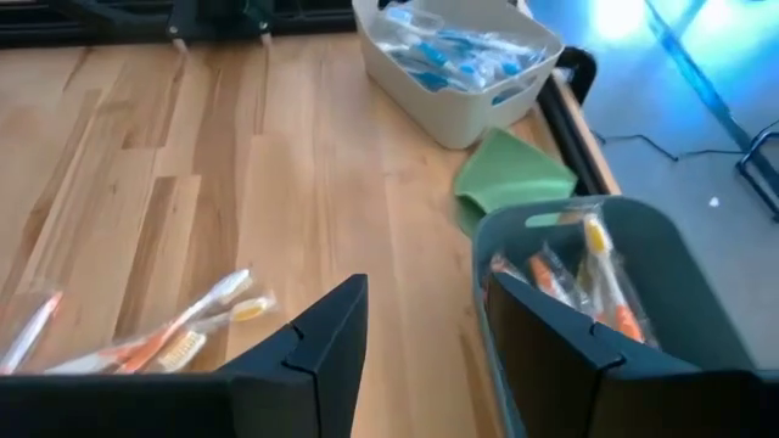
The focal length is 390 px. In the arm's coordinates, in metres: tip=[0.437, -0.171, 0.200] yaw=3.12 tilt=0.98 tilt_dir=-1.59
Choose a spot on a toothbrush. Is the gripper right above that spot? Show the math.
Toothbrush: at (22, 344)
Where the gripper would land: (411, 412)
Error right in the image: about -0.289 m
Error up in the image: about 0.043 m
Image right, in the arm's axes = (cos(yaw), sin(yaw)) = (cos(3.12), sin(3.12)) = (-1.000, 0.022)
Image up, in the arm's axes = (-sin(yaw), cos(yaw)) = (-0.022, -1.000)
Move = error right * image right + error up * image up = -0.289 * (-1.000, 0.022) + 0.043 * (-0.022, -1.000) = (0.288, -0.049) m
New position = tip + move = (0.437, -0.171) + (0.288, -0.049) = (0.725, -0.220) m
Distance to move = sqrt(0.288^2 + (-0.049)^2) = 0.292 m
Lined up (within 0.02 m)? 0.292 >= 0.02, so no
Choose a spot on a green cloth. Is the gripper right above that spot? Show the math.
Green cloth: at (509, 175)
Where the gripper would land: (411, 412)
Error right in the image: about 0.096 m
Error up in the image: about 0.200 m
Image right, in the arm's axes = (cos(yaw), sin(yaw)) = (cos(3.12), sin(3.12)) = (-1.000, 0.022)
Image up, in the arm's axes = (-sin(yaw), cos(yaw)) = (-0.022, -1.000)
Move = error right * image right + error up * image up = 0.096 * (-1.000, 0.022) + 0.200 * (-0.022, -1.000) = (-0.100, -0.198) m
New position = tip + move = (0.437, -0.171) + (-0.100, -0.198) = (0.337, -0.369) m
Distance to move = sqrt((-0.100)^2 + (-0.198)^2) = 0.222 m
Lined up (within 0.02 m)? 0.222 >= 0.02, so no
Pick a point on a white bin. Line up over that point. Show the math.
White bin: at (453, 113)
Where the gripper would land: (411, 412)
Error right in the image: about 0.042 m
Error up in the image: about 0.242 m
Image right, in the arm's axes = (cos(yaw), sin(yaw)) = (cos(3.12), sin(3.12)) = (-1.000, 0.022)
Image up, in the arm's axes = (-sin(yaw), cos(yaw)) = (-0.022, -1.000)
Move = error right * image right + error up * image up = 0.042 * (-1.000, 0.022) + 0.242 * (-0.022, -1.000) = (-0.047, -0.241) m
New position = tip + move = (0.437, -0.171) + (-0.047, -0.241) = (0.390, -0.412) m
Distance to move = sqrt((-0.047)^2 + (-0.241)^2) = 0.246 m
Lined up before moving (within 0.02 m)? 0.246 >= 0.02, so no
